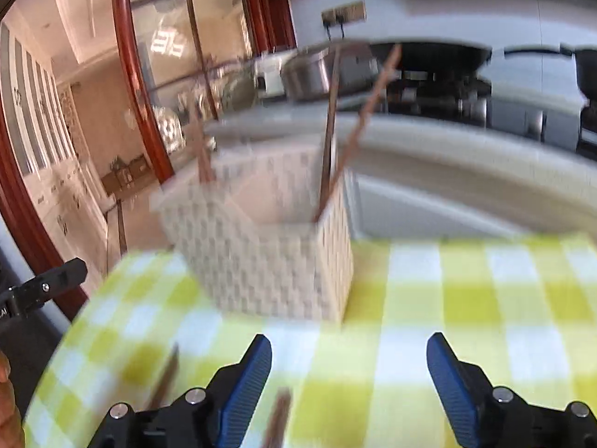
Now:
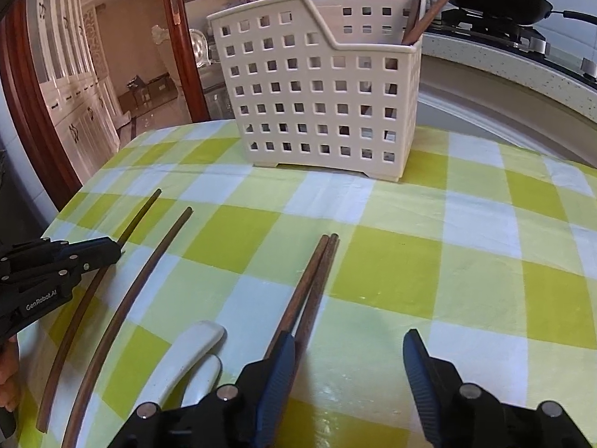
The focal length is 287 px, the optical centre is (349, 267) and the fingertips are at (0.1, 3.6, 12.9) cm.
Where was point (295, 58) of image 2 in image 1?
[230, 238]
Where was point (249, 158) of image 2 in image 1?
[219, 306]
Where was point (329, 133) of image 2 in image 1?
[273, 294]
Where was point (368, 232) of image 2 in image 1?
[315, 382]
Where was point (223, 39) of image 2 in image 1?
[170, 218]
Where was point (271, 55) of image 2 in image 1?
[210, 235]
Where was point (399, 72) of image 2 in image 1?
[313, 247]
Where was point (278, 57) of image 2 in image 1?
[216, 237]
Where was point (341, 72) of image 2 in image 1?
[267, 252]
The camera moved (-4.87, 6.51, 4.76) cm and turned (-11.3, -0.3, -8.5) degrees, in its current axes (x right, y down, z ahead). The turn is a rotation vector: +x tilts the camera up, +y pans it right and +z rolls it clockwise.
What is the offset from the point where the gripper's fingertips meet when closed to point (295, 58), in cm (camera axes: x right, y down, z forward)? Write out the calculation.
Match in image 1: (230, 238)
Lens distortion: too large to triangulate
Depth by eye: about 15.0 cm
Right of the camera: about -3.6 cm
Down from the camera: about -13.9 cm
From the fingertips = (right, down, depth) - fingertips = (-3.6, -13.9, 15.0) - (0.1, 3.6, 12.9) = (-3.7, -17.5, 2.1) cm
Is that point where the fingertips would close? no
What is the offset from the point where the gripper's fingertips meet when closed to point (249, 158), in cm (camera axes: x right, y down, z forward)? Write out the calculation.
Match in image 1: (219, 306)
Lens distortion: too large to triangulate
Depth by eye: about 23.6 cm
Right of the camera: about -9.0 cm
Down from the camera: about -9.9 cm
From the fingertips = (right, down, depth) - fingertips = (-9.0, -9.9, 23.6) - (0.1, 3.6, 12.9) = (-9.1, -13.5, 10.7) cm
Is that point where the fingertips would close? no
